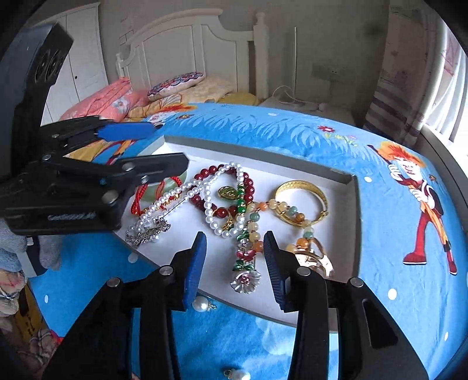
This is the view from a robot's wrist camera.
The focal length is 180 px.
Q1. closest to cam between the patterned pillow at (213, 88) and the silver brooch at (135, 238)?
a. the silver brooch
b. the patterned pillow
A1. a

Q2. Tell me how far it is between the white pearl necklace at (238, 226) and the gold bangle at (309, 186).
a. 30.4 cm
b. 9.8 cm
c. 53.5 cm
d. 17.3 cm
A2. b

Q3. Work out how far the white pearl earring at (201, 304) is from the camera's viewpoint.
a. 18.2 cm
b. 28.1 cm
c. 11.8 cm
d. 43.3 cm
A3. c

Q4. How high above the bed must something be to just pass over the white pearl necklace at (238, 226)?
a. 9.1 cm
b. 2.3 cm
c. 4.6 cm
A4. b

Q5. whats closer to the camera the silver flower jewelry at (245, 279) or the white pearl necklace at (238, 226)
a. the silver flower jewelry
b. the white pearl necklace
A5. a

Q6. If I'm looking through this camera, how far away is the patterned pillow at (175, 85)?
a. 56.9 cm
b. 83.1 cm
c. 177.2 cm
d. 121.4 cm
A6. b

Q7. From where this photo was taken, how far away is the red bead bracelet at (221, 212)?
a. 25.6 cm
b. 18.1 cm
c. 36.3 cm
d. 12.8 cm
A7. b

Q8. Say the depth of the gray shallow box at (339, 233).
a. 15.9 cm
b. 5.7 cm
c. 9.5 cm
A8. a

